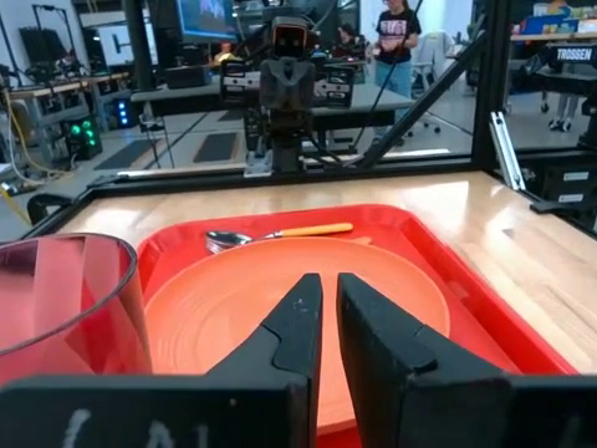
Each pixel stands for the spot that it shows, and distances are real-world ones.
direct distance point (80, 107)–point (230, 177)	518.7 centimetres
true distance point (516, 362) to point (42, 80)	579.4 centimetres
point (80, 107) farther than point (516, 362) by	471.9 centimetres
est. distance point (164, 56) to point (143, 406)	130.1 centimetres
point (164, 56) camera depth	117.3 centimetres
